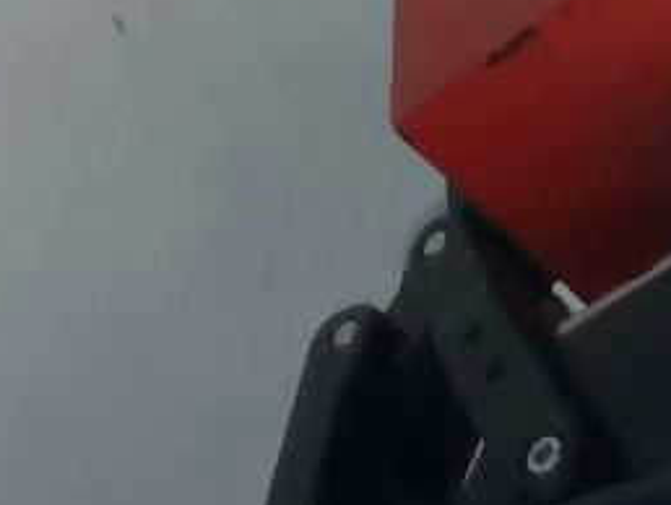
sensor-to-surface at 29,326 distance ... 48.1 cm
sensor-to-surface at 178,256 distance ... 46.3 cm
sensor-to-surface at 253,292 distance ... 46.9 cm
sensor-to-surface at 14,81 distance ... 43.4 cm
